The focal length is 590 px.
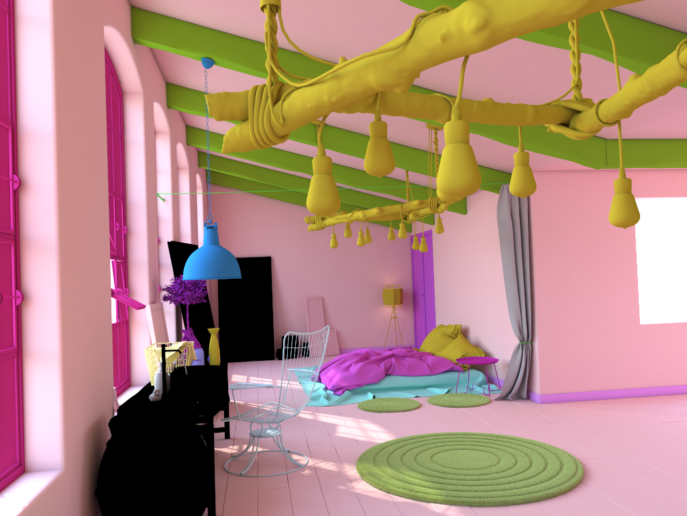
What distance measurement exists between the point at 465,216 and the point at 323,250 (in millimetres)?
4141

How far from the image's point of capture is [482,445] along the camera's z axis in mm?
5562

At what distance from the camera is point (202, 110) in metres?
7.31

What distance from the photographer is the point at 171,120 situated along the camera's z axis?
762cm

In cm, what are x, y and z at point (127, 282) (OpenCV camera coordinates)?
(-206, 17, 569)

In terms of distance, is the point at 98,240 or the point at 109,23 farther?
the point at 109,23

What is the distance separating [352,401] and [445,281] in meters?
3.89

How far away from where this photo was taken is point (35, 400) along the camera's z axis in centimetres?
312

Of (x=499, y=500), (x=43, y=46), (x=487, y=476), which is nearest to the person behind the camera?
(x=43, y=46)

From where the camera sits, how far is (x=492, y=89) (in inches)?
209

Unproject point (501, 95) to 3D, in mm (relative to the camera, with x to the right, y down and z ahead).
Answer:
(1428, -1532, 5376)

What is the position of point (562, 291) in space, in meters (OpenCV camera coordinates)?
(2.78, 0.34, 7.55)

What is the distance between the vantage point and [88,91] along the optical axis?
3817mm

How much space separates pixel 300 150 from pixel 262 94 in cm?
750

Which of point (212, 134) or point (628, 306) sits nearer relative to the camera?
point (628, 306)

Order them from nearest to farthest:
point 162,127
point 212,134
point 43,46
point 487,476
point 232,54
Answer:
1. point 43,46
2. point 487,476
3. point 232,54
4. point 162,127
5. point 212,134

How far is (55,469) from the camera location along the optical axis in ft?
10.2

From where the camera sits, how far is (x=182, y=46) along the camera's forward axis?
531 cm

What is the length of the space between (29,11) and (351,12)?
2237 mm

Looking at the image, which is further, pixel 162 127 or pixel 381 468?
pixel 162 127

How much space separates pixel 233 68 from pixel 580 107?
12.9ft

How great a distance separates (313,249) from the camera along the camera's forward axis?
13174 mm

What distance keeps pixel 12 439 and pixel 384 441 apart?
3.77 m
